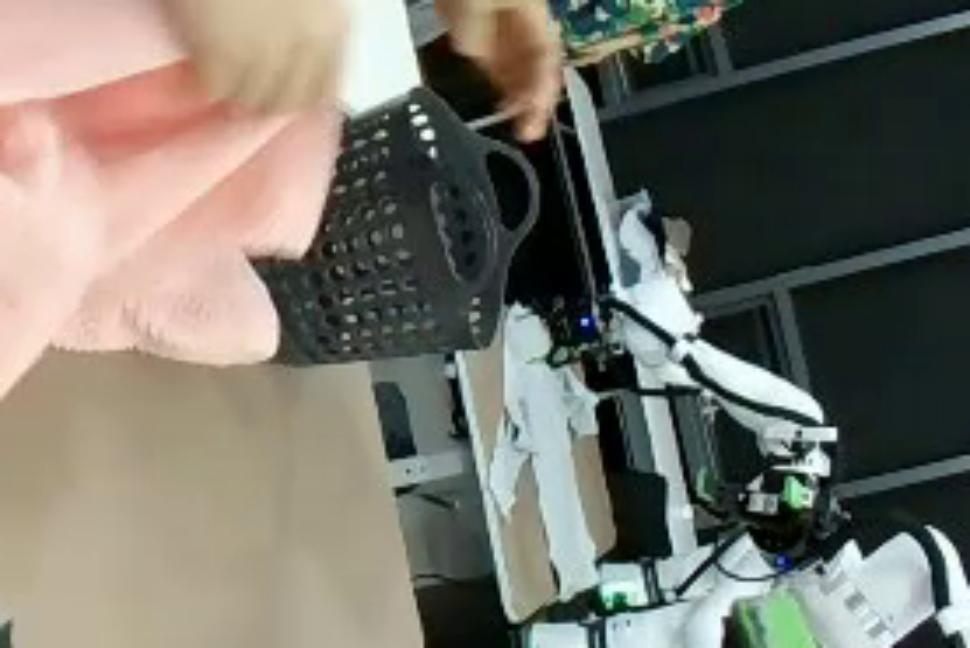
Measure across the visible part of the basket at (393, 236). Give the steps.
Physical size ≈ 21.3 cm
Edge pixels: (374, 110), (396, 358)
Size in the image = sqrt((396 - 374)^2 + (358 - 110)^2) = 249 px
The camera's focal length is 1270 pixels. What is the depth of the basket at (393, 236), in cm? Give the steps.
Distance = focal length * physical size / size in the image = 1270 * 21.3 / 249 = 108.6 cm
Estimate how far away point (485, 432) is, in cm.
219.4
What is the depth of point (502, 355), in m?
2.503
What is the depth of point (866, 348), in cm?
354.0
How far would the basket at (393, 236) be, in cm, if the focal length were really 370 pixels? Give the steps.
Distance = focal length * physical size / size in the image = 370 * 21.3 / 249 = 31.7 cm
